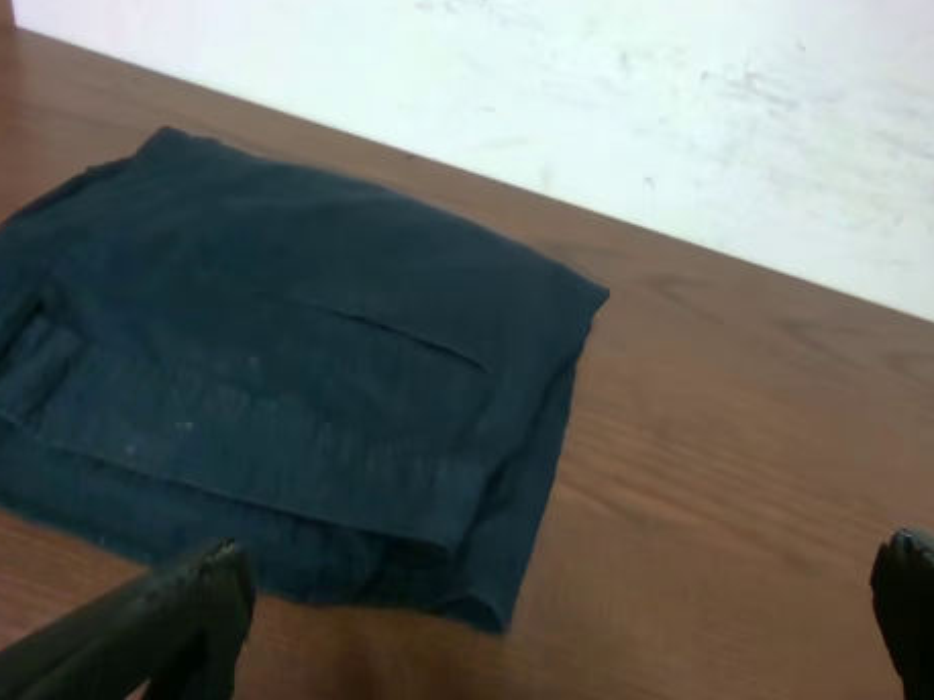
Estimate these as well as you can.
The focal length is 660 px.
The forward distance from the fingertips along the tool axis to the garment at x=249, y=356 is 0.17 metres.
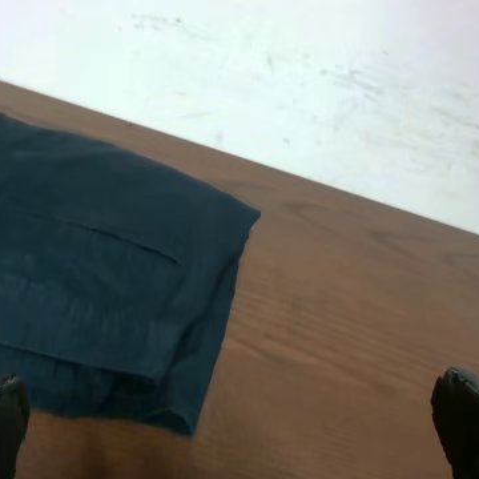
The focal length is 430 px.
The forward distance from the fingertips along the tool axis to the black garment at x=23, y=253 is 0.17 metres.
